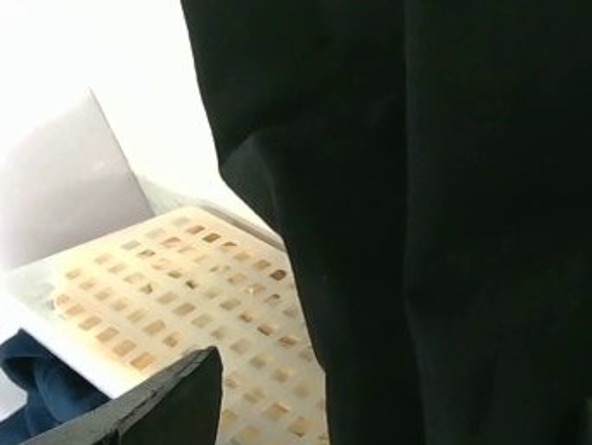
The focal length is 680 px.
Tell me the distance between pixel column 172, row 94 and pixel column 542, row 425. In cm, please. Answer in JSON. -> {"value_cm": 22.8}
State how much farther from the camera pixel column 172, row 94 is than pixel column 542, row 425. In cm, please. Answer in JSON. -> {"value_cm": 18.6}
Please report the distance between the lens and pixel column 324, row 170. In cm, please. Answer in JSON. -> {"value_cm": 19.3}
Is the separation between pixel column 333, row 172 and the camera under 47 centimeters? Answer in JSON. -> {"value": true}
What distance separates pixel column 459, row 142 from the camera in cm? Answer in JSON. -> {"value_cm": 13.5}
Can you see whether pixel column 199, row 437 or pixel column 193, row 108 is farther from the camera? Answer in JSON. -> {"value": "pixel column 193, row 108"}
